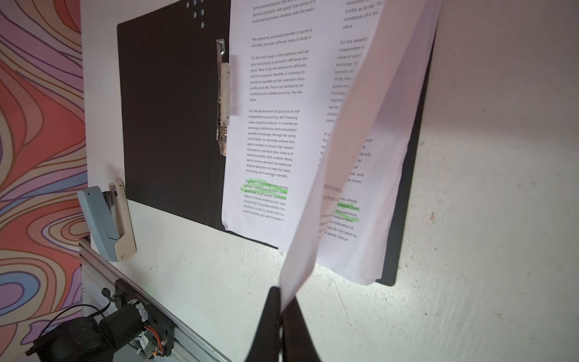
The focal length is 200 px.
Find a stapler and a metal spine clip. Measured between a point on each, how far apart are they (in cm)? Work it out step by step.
Stapler: pixel (105, 207), depth ≈ 39.3 cm
Metal spine clip: pixel (222, 65), depth ≈ 24.4 cm
Difference across the image ≈ 32.3 cm
Depth difference = 39.3 - 24.4 = 14.9 cm
Straight-line distance = √(difference across the image² + depth difference²) = √(32.3² + 14.9²) = 35.6 cm
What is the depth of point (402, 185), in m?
0.189
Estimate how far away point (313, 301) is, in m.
0.245
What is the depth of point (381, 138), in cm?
19.2
